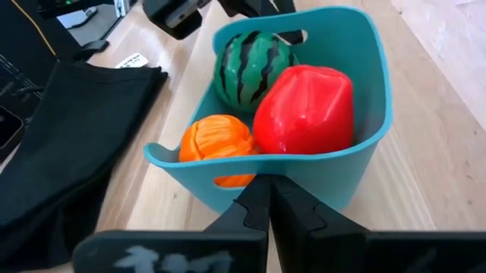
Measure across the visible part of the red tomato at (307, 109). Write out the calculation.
Actual size ≈ 4.6 cm
Edges: (257, 109), (352, 109)
Size in pixels = 352 - 257 = 95 px
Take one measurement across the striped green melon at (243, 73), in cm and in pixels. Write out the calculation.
Actual size ≈ 5.7 cm
Edges: (222, 99), (275, 35)
Size in pixels = √((275 - 222)² + (99 - 35)²) = 83 px
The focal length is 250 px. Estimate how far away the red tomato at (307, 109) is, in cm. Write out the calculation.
Distance = focal length × actual size / size in pixels = 250 × 4.6 / 95 = 12.1 cm
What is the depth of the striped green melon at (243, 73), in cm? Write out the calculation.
Distance = focal length × actual size / size in pixels = 250 × 5.7 / 83 = 17.2 cm
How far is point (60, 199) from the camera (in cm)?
16.0
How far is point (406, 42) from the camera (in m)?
0.22
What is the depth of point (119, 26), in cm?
43.0
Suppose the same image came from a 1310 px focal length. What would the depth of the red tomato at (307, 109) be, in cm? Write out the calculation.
Distance = focal length × actual size / size in pixels = 1310 × 4.6 / 95 = 63.4 cm
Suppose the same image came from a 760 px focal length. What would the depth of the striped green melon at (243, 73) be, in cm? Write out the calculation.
Distance = focal length × actual size / size in pixels = 760 × 5.7 / 83 = 52.2 cm
